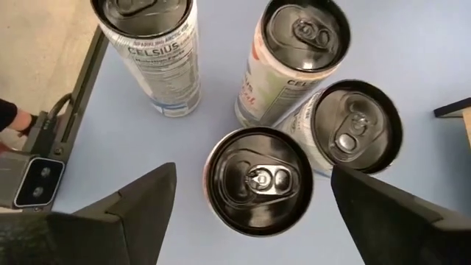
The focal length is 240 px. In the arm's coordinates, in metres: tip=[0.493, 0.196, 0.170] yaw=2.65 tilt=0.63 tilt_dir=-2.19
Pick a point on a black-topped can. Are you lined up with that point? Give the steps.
Black-topped can: pixel (258, 181)
Spot straight below the gripper: (256, 176)
Gap right in the picture: about 0.001 m
Gap up in the picture: about -0.003 m
Picture right, in the arm's axes = (cos(yaw), sin(yaw)) = (cos(2.65), sin(2.65)) = (-0.882, 0.472)
Picture up, in the arm's axes = (-sin(yaw), cos(yaw)) = (-0.472, -0.882)
Move = gap right * picture right + gap up * picture up = 0.001 * (-0.882, 0.472) + (-0.003) * (-0.472, -0.882) = (0.001, 0.003) m
New position = tip + move = (0.493, 0.196) + (0.001, 0.003) = (0.494, 0.199) m
Distance to move = sqrt(0.001^2 + 0.003^2) = 0.003 m
Lined up (within 0.02 m)? 0.003 < 0.02, so yes
